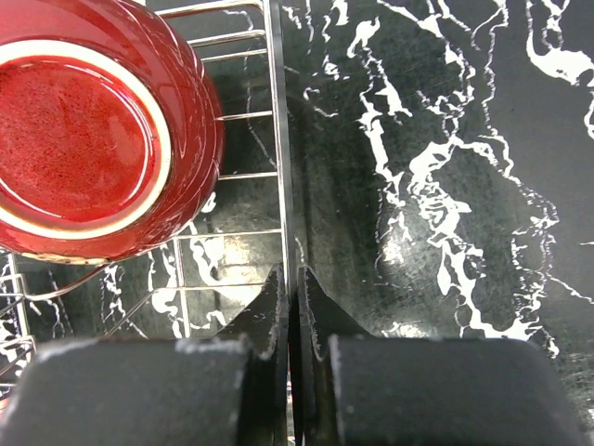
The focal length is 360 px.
Input: In this picture, how far from the camera is point (x=227, y=126)? Reply in plain English.
Output: Seen from the camera, point (x=227, y=126) lies at a depth of 21.5 cm.
Input: Please report the distance between the lens and point (x=392, y=151). Reply in plain English.
Output: Along the camera's viewing axis, point (x=392, y=151) is 20.3 cm out.
Input: What distance separates point (x=391, y=405) from the camera? Reply in plain English.
Output: Point (x=391, y=405) has a depth from the camera of 3.1 cm.
Input: depth of point (x=7, y=183)
Reply in plain English.
Output: The distance from the camera to point (x=7, y=183) comes out to 9.9 cm.
Input: Answer this for the image: point (x=30, y=299) closer to the camera than point (x=158, y=162)?
Output: no
Input: Point (x=233, y=89) — depth? Reply in plain English.
Output: Point (x=233, y=89) has a depth from the camera of 21.2 cm.
Input: How much is the distance from point (x=392, y=151) to point (x=158, y=162)? Reply in plain English.
Output: The distance separating point (x=392, y=151) and point (x=158, y=162) is roughly 13.3 cm.
